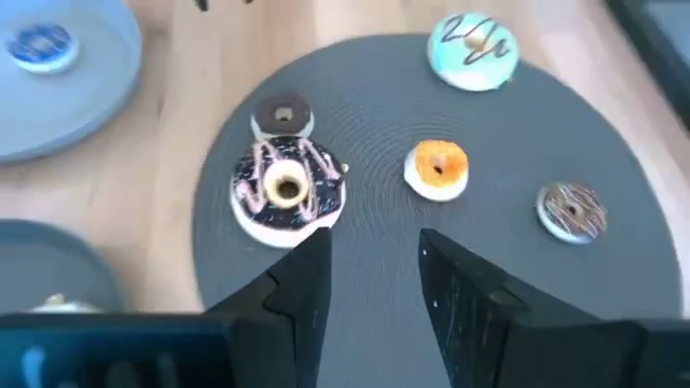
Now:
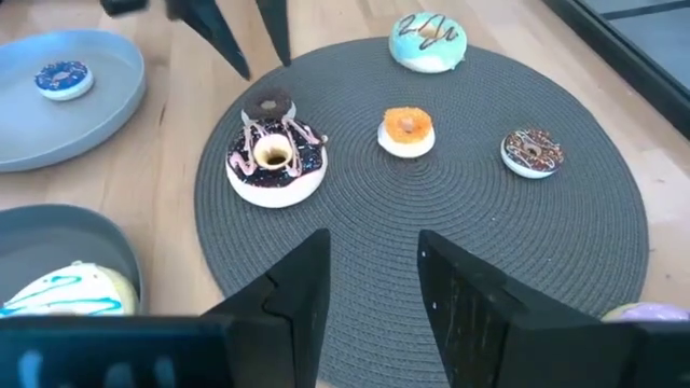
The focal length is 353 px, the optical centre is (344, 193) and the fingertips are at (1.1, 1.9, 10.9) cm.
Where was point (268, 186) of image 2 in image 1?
[278, 228]
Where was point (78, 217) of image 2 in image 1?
[57, 238]
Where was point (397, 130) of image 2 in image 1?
[427, 168]
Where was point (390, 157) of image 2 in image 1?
[415, 196]
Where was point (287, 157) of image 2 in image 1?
[301, 190]
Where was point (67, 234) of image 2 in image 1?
[44, 256]
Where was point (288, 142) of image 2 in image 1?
[304, 173]
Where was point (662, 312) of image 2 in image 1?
out of view
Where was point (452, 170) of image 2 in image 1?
[481, 220]
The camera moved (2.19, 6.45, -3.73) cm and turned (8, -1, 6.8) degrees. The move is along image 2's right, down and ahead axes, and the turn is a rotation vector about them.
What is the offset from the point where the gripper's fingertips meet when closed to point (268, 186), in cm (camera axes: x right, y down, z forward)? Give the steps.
In image 1: (278, 228)
Lens distortion: small
Corrected for the turn = (278, 228) rotated by (-8, 1, -6.8) degrees = (290, 286)
Disparity in y = 286 − 186 = 100 px
Pixels from centre = 286 − 193 = 93 px
Depth = (focal length × move down − pixels from centre × move ahead) / disparity = (353 × 6.45 − 93 × (-3.73)) / 100 = (2276.85 − (-346.89)) / 100 = 2623.74 / 100 = 26.2 cm
Right of the camera = (x − centre x) × depth / focal length = (268 − 344) × 26.2 / 353 = -5.6 cm
Down from the camera = (y − centre y) × depth / focal length = (186 − 193) × 26.2 / 353 = -0.5 cm
Offset = (right, down, depth) − fingertips = (-5.6, -0.5, 26.2) − (1.1, 1.9, 10.9) = (-6.7, -2.4, 15.3) cm
Between the fingers? no
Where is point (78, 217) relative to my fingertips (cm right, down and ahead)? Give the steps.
In image 1: (57, 238)
Lens distortion: small
Corrected for the turn = (57, 238) rotated by (-8, 1, -6.8) degrees = (68, 323)
Disparity in y = 323 − 217 = 106 px
Pixels from centre = 323 − 193 = 130 px
Depth = (focal length × move down − pixels from centre × move ahead) / disparity = (353 × 6.45 − 130 × (-3.73)) / 106 = (2276.85 − (-484.9)) / 106 = 2761.75 / 106 = 26.1 cm
Right of the camera ≈ -19.9 cm
Down from the camera ≈ 1.8 cm
Offset = (right, down, depth) − fingertips = (-19.9, 1.8, 26.1) − (1.1, 1.9, 10.9) = (-21.0, -0.1, 15.2) cm
Between the fingers? no
